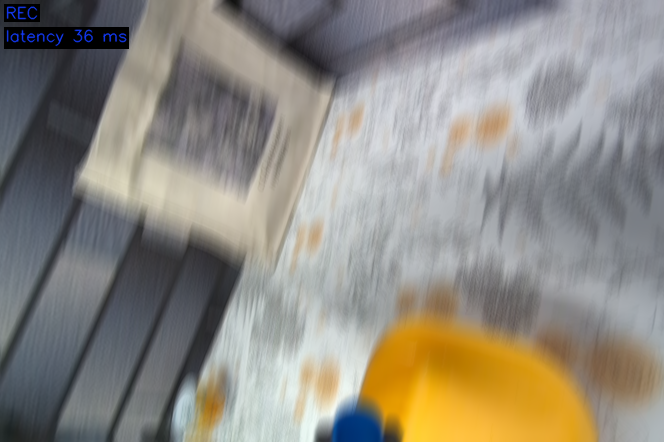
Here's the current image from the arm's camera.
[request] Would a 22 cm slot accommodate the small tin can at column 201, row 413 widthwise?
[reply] yep
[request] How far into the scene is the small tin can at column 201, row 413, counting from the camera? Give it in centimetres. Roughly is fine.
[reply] about 48 cm
